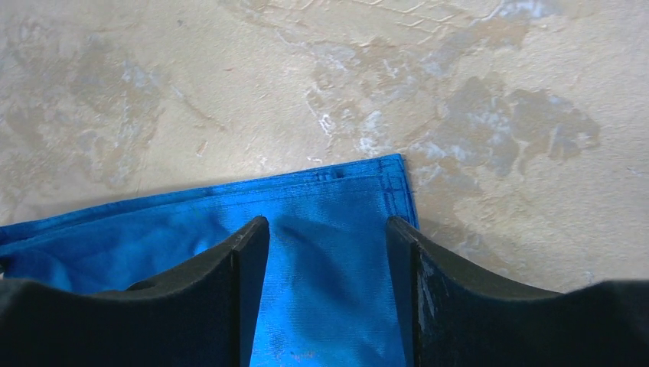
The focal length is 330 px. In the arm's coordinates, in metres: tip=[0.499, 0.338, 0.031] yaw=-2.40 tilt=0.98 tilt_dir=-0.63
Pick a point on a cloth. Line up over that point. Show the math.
Cloth: at (96, 248)
Spot straight below the gripper: (334, 221)
Gap right in the picture ≈ -0.153 m
Gap up in the picture ≈ -0.017 m
Picture right, in the arm's axes = (cos(yaw), sin(yaw)) = (cos(-2.40), sin(-2.40)) = (-0.737, -0.675)
Picture up, in the arm's axes = (-sin(yaw), cos(yaw)) = (0.675, -0.737)
Move = gap right × picture right + gap up × picture up = -0.153 × (-0.737, -0.675) + (-0.017) × (0.675, -0.737) = (0.101, 0.116) m
New position = tip + move = (0.499, 0.338) + (0.101, 0.116) = (0.600, 0.454) m
Length of the move = √(0.101² + 0.116²) = 0.154 m
Lined up already (within 0.02 m)? 0.154 ≥ 0.02, so no
